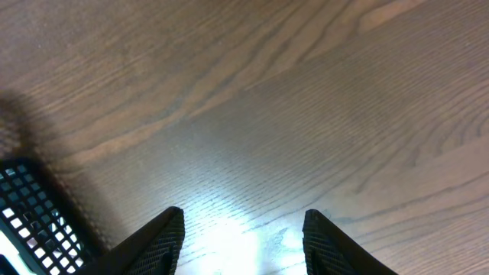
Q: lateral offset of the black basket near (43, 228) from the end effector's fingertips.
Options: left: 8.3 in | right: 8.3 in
left: 8.3 in
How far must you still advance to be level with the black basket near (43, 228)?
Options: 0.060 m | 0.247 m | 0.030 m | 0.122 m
0.122 m
